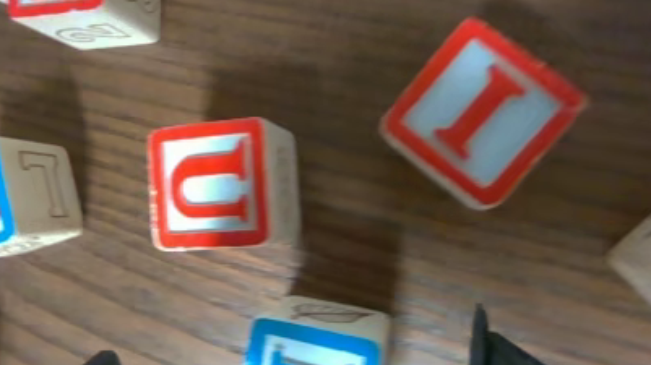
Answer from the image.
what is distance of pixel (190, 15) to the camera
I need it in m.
0.159 m
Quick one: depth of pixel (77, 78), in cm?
16.6 cm
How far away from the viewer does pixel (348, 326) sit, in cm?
12.2 cm
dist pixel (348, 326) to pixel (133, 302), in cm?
7.5 cm
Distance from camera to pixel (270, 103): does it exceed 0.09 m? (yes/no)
yes
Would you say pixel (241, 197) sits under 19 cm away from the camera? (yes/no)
yes
